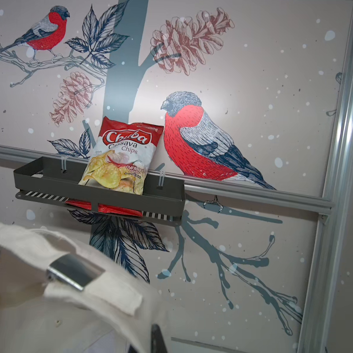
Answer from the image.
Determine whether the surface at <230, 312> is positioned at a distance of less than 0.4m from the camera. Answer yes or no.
No.
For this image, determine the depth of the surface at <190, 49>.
0.59m.
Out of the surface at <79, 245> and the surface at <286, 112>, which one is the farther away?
The surface at <286, 112>.
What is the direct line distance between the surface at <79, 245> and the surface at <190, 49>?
0.62m.
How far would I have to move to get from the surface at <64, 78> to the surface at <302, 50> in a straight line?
0.69m.
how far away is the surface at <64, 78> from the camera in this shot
0.56m.
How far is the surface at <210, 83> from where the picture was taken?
0.60m.
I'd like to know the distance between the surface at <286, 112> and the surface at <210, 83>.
0.23m.
